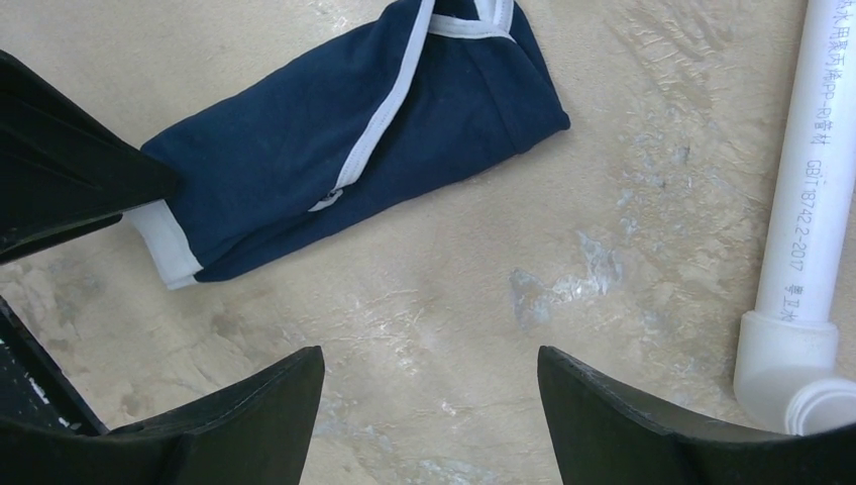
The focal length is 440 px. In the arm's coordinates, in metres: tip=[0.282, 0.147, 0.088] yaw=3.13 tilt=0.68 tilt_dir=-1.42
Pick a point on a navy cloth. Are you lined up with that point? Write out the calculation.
Navy cloth: pixel (256, 152)
Where the gripper would land if lowered vertically: (449, 306)
Error right in the picture ≈ -0.089 m
Error up in the picture ≈ 0.077 m
Picture right, in the arm's axes = (cos(yaw), sin(yaw)) = (cos(3.13), sin(3.13)) = (-1.000, 0.012)
Picture up, in the arm's axes = (-sin(yaw), cos(yaw)) = (-0.012, -1.000)
Move = error right · picture right + error up · picture up = -0.089 · (-1.000, 0.012) + 0.077 · (-0.012, -1.000) = (0.088, -0.078) m
Goal = tip + move = (0.282, 0.147) + (0.088, -0.078) = (0.370, 0.069) m
Distance to move = √(0.088² + (-0.078)²) = 0.118 m
Lined up (within 0.02 m)? 0.118 ≥ 0.02, so no
